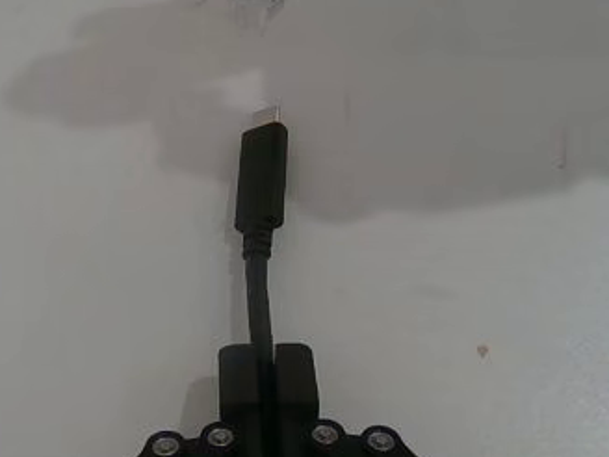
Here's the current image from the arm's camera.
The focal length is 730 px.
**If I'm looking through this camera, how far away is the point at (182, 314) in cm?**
19.9 centimetres

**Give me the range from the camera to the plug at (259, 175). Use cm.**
19.9 centimetres

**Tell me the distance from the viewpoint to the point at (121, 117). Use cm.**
22.3 centimetres

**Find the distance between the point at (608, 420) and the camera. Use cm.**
18.9 centimetres

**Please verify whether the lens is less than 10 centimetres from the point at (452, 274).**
no

